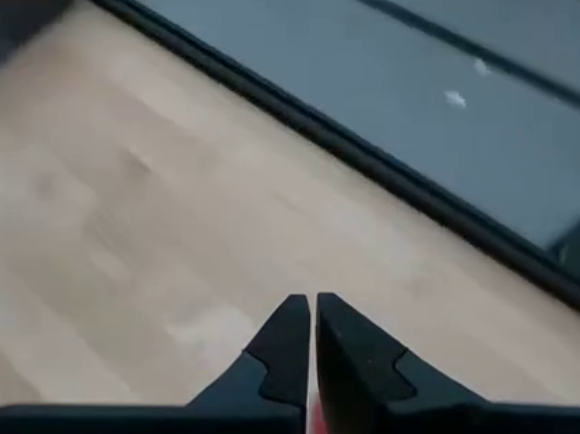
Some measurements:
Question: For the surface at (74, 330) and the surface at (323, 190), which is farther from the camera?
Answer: The surface at (323, 190)

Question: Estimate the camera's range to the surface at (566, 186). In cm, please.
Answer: 137.1 cm

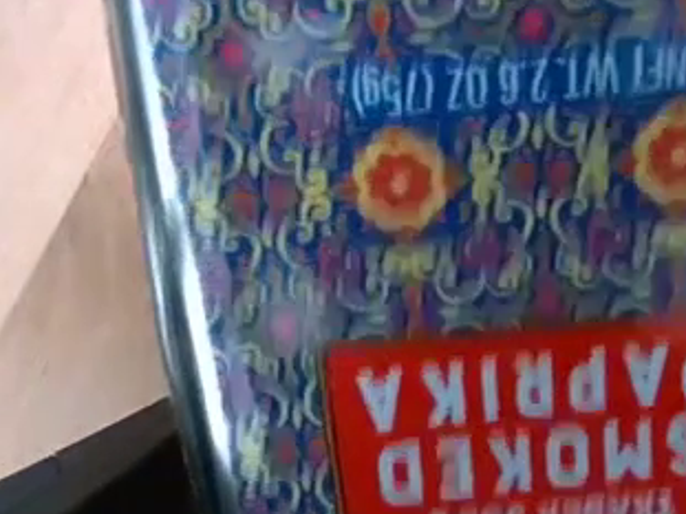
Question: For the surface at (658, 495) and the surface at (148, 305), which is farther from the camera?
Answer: The surface at (148, 305)

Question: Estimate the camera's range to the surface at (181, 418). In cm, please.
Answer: 6.3 cm

